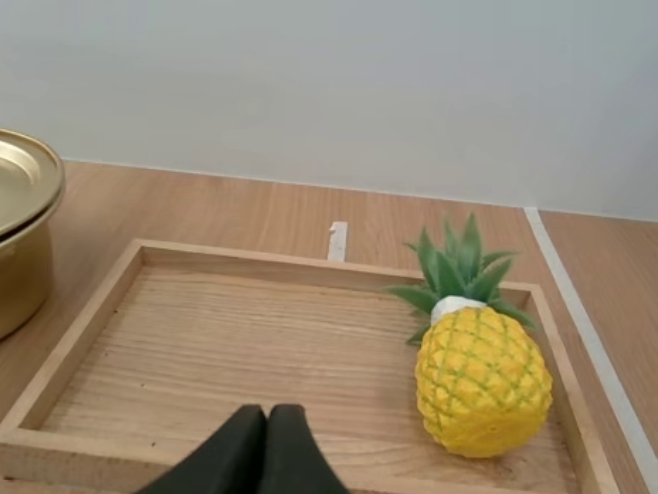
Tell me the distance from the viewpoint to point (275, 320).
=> 0.319 meters
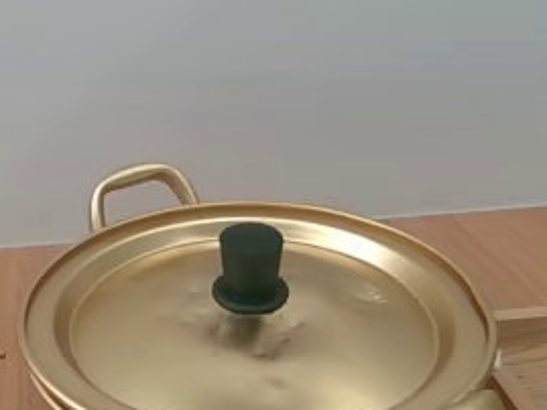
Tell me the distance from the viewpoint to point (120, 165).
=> 0.471 meters
